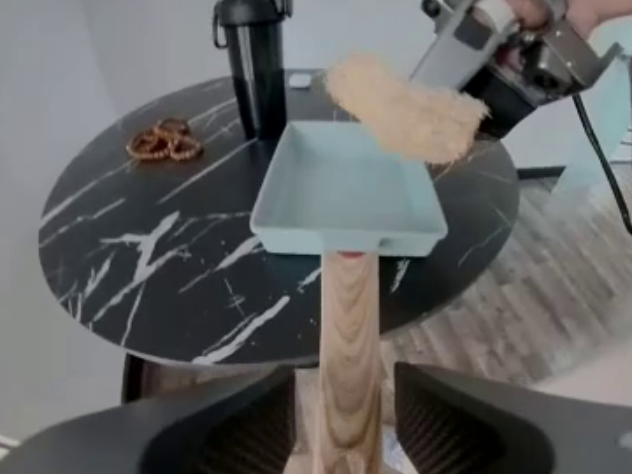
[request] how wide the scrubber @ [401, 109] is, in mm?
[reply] 38 millimeters.
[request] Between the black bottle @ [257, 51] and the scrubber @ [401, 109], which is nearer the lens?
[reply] The scrubber.
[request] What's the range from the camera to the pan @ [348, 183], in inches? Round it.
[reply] 12 inches.
